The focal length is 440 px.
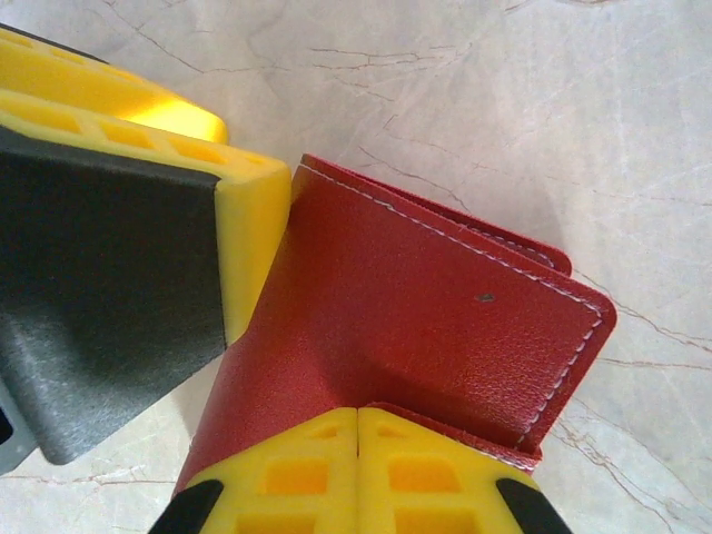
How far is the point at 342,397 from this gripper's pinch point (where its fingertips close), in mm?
11

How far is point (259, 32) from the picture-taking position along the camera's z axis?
0.126 meters

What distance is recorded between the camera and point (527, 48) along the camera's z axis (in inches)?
4.06

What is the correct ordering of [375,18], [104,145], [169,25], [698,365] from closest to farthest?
[104,145] < [698,365] < [375,18] < [169,25]

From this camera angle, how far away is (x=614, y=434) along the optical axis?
0.100m

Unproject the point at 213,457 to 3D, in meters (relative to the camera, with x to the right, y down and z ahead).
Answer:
(-0.036, 0.049, 0.113)

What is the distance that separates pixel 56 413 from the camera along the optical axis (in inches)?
2.77

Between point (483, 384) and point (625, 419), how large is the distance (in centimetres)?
3.7

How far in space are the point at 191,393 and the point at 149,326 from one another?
7.2 centimetres

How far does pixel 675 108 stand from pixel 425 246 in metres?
0.062

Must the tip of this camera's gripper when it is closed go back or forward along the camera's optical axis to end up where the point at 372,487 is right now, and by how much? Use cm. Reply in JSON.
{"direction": "back", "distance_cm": 3.1}

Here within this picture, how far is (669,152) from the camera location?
9.5 cm

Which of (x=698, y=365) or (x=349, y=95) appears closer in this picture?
(x=698, y=365)

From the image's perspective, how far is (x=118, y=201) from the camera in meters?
0.059

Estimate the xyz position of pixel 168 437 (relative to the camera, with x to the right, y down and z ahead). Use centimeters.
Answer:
(-5.9, 5.5, 14.1)

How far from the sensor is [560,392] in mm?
88

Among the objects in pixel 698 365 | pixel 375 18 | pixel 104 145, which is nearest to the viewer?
pixel 104 145

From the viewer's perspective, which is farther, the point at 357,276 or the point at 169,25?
the point at 169,25

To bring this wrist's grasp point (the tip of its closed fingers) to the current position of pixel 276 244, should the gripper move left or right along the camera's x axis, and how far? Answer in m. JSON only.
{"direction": "left", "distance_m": 0.019}

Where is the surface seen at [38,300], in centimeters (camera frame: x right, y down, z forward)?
(-4.3, 0.4, 5.9)

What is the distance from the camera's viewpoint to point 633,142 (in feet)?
0.318

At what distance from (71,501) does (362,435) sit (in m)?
0.140

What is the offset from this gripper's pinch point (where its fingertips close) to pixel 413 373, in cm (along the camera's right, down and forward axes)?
(1.2, -1.2, 0.4)

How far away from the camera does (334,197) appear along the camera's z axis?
0.338ft

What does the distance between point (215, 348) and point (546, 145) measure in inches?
3.44

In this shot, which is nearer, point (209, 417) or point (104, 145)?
point (104, 145)

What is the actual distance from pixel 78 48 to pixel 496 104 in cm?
14.1
